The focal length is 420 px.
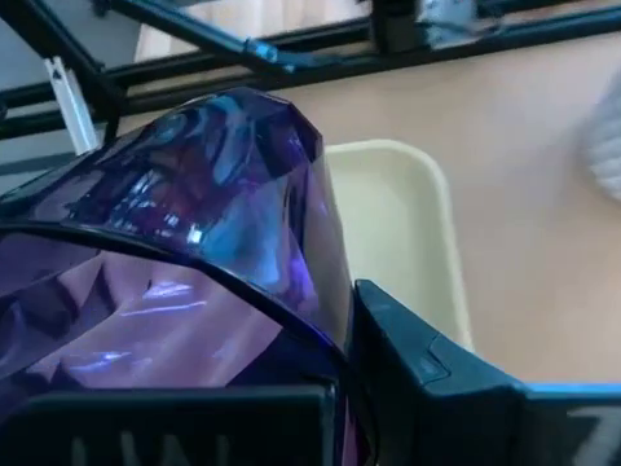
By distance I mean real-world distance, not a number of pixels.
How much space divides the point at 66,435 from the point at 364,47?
550mm

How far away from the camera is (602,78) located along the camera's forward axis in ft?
1.425

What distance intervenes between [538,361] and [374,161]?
248mm

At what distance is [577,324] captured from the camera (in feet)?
1.139

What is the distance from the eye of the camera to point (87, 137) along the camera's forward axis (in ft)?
1.680

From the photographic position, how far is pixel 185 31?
0.453 m

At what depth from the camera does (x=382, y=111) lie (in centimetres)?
48.4

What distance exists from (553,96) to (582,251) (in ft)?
0.580

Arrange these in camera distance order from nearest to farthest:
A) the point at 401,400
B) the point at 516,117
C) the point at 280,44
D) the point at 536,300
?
the point at 401,400
the point at 536,300
the point at 516,117
the point at 280,44

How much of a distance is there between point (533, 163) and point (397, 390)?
415 mm

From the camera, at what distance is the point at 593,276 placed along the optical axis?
1.179 feet

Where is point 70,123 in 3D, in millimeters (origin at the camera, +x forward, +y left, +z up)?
(502, 286, 130)

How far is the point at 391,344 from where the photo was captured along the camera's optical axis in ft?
0.232

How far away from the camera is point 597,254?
36.5 cm

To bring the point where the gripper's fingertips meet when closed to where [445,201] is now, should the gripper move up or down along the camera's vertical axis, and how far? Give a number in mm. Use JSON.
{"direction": "up", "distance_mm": 49}

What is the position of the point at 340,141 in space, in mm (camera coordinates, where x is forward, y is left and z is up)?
(481, -35, 104)

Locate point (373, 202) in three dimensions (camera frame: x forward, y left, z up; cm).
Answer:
(43.7, -6.5, 3.2)

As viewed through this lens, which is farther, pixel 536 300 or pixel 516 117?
pixel 516 117

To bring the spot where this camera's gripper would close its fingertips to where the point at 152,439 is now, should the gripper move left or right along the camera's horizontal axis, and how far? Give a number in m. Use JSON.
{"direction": "left", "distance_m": 0.026}

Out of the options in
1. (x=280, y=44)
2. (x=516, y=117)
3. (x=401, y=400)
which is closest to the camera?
(x=401, y=400)

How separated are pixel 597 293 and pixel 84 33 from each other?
60.2cm

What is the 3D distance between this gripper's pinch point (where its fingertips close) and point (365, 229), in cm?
32.2

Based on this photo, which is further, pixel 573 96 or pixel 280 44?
pixel 280 44

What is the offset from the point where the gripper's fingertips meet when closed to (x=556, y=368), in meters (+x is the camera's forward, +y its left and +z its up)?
(0.229, -0.190, -0.092)

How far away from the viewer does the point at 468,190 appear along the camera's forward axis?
0.419 meters

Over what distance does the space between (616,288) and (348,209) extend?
24.9 cm
